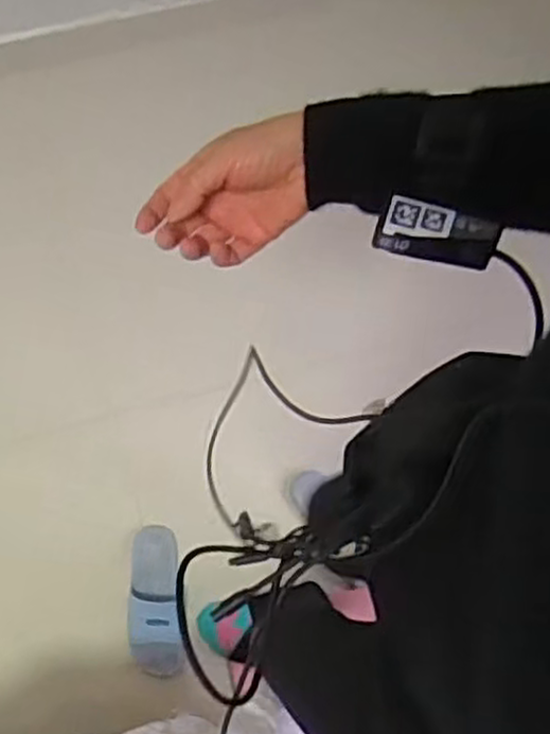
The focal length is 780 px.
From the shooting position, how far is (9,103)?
5.602 ft

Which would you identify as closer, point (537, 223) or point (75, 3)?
point (537, 223)

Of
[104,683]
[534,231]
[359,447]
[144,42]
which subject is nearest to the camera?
[534,231]

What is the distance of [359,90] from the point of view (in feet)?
6.875

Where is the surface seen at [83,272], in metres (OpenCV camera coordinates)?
(-0.506, -0.250, 2.017)

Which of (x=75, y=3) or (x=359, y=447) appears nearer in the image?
(x=359, y=447)

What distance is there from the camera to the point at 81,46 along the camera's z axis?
1.648 meters

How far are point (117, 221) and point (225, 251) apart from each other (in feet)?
5.140

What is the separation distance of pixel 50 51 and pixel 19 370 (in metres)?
0.829

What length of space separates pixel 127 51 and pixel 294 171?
1375 mm

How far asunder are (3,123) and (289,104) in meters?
0.729

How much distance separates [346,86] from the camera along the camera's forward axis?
6.719ft

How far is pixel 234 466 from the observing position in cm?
135.9

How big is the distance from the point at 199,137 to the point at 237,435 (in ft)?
3.244

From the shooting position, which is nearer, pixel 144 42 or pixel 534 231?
pixel 534 231

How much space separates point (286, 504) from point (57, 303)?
0.973 metres

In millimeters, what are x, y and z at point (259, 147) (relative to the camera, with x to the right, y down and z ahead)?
(-11, -137, 494)

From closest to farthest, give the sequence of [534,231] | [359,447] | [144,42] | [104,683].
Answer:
[534,231] < [359,447] < [104,683] < [144,42]

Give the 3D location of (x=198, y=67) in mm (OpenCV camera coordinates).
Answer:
(-181, -697, 1824)

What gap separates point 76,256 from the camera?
6.579ft

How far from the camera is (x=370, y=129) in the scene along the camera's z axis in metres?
0.507

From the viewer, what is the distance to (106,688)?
1.497 metres

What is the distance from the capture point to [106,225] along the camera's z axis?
201.5cm
